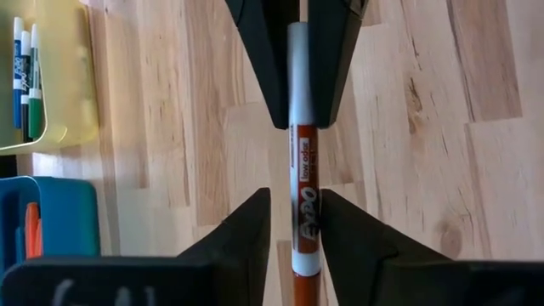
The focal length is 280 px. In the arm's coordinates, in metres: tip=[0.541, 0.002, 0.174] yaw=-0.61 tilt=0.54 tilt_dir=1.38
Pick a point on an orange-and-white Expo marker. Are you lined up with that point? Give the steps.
Orange-and-white Expo marker: at (303, 184)
Where the gripper would land: (299, 203)
Offset right in the picture ≈ 0.005 m
Offset up in the picture ≈ 0.007 m
Picture right, in the arm's axes = (cos(yaw), sin(yaw)) = (cos(-0.61), sin(-0.61)) = (0.820, -0.573)
Picture up, in the arm's axes = (-sin(yaw), cos(yaw)) = (0.573, 0.820)
Move = offset right × picture right + offset up × picture up = 0.005 × (0.820, -0.573) + 0.007 × (0.573, 0.820) = (0.008, 0.003) m
Target = tip + move = (0.541, 0.002) + (0.008, 0.003) = (0.549, 0.005) m
Length of the move = √(0.008² + 0.003²) = 0.009 m
Lined up (within 0.02 m)? 0.009 < 0.02, so yes
